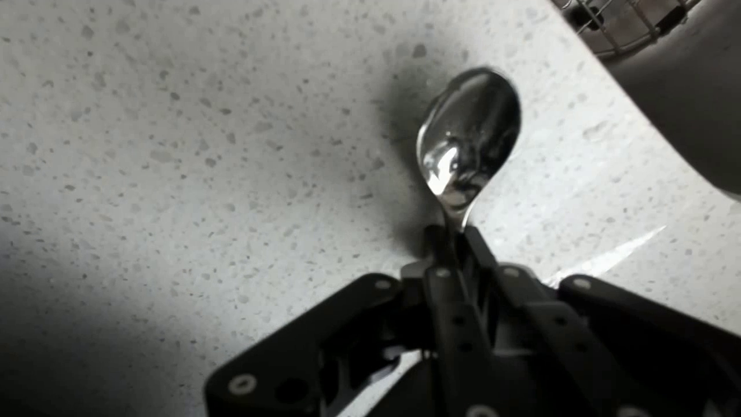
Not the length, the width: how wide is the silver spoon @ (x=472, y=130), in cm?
3
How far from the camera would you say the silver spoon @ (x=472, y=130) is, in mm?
133
